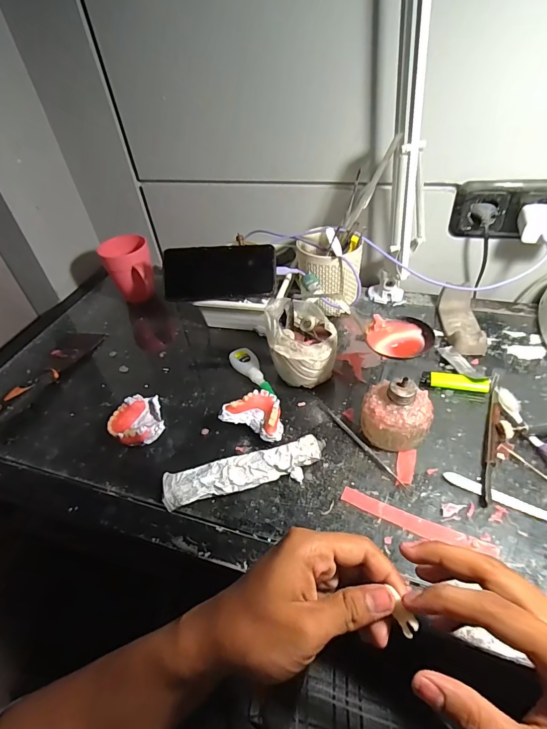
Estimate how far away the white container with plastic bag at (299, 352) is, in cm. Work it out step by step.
Edge pixels: (302, 300), (302, 388)
Actual span across the line of sight ≈ 11.4 cm
Span in pixels = 388 - 300 = 88 px
Focal length ≈ 390 px
Depth = focal length * actual span / span in pixels = 390 * 11.4 / 88 = 50.5 cm
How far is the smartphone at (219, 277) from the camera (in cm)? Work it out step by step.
Edge pixels: (163, 276), (276, 270)
Actual span across the line of sight ≈ 16.8 cm
Span in pixels = sqrt((276 - 163)^2 + (276 - 270)^2) = 113 px
Depth = focal length * actual span / span in pixels = 390 * 16.8 / 113 = 58.0 cm
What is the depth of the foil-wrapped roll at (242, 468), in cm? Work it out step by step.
Edge pixels: (162, 496), (321, 454)
Actual span across the line of sight ≈ 17.8 cm
Span in pixels = sqrt((321 - 162)^2 + (496 - 454)^2) = 164 px
Depth = focal length * actual span / span in pixels = 390 * 17.8 / 164 = 42.3 cm
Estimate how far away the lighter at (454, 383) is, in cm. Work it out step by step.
Edge pixels: (420, 378), (490, 385)
Actual span across the line of sight ≈ 9.0 cm
Span in pixels = sqrt((490 - 420)^2 + (385 - 378)^2) = 70 px
Depth = focal length * actual span / span in pixels = 390 * 9.0 / 70 = 50.1 cm
